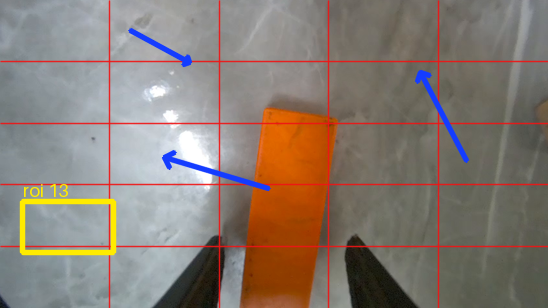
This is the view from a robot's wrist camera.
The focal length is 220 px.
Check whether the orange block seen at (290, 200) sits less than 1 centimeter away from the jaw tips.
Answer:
nope
